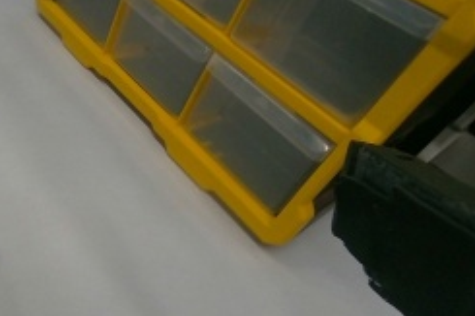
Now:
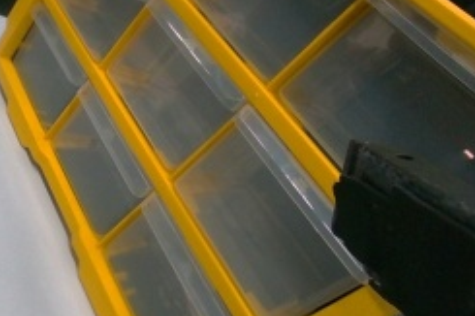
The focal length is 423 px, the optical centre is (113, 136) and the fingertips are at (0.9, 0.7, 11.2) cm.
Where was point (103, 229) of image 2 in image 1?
[179, 108]
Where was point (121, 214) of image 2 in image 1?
[191, 85]
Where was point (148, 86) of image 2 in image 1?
out of view
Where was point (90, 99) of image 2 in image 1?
out of view
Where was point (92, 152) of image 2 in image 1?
[148, 58]
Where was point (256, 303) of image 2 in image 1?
[335, 109]
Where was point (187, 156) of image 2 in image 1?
[235, 7]
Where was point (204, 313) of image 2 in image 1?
[289, 133]
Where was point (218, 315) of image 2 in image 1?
[301, 130]
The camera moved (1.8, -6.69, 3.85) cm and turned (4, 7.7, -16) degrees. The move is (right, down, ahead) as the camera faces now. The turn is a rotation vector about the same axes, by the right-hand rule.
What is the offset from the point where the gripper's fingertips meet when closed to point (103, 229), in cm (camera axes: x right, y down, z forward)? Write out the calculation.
Match in image 1: (179, 108)
Lens distortion: small
Without the rotation = (179, 108) rotated by (-4, -7.7, 16) degrees = (123, 149)
Shift in y = 149 - 229 = -80 px
Pixels from centre = 149 - 136 = 13 px
Depth = (focal length · move down - pixels from centre · move ahead) / shift = (423 · (-6.69) - 13 · 3.85) / (-80) = (-2829.87 - 50.05) / (-80) = -2879.92 / (-80) = 36.0 cm
Right of the camera = (x - centre x) · depth / focal length = (103 - 113) · 36.0 / 423 = -0.9 cm
Down from the camera = (y - centre y) · depth / focal length = (229 - 136) · 36.0 / 423 = 7.9 cm
From the fingertips = (right, down, depth) - fingertips = (-0.9, 7.9, 36.0) - (0.9, 0.7, 11.2) = (-1.8, 7.2, 24.8) cm
Between the fingers? no
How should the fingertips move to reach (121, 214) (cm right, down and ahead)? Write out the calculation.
Match in image 1: (191, 85)
Lens distortion: small
Without the rotation = (191, 85) rotated by (-4, -7.7, 16) degrees = (140, 130)
Shift in y = 130 - 214 = -84 px
Pixels from centre = 130 - 136 = -6 px
Depth = (focal length · move down - pixels from centre · move ahead) / shift = (423 · (-6.69) - (-6) · 3.85) / (-84) = (-2829.87 - (-23.1)) / (-84) = -2806.77 / (-84) = 33.4 cm
Right of the camera = (x - centre x) · depth / focal length = (121 - 113) · 33.4 / 423 = 0.6 cm
Down from the camera = (y - centre y) · depth / focal length = (214 - 136) · 33.4 / 423 = 6.2 cm
From the fingertips = (right, down, depth) - fingertips = (0.6, 6.2, 33.4) - (0.9, 0.7, 11.2) = (-0.3, 5.5, 22.2) cm
Between the fingers? no
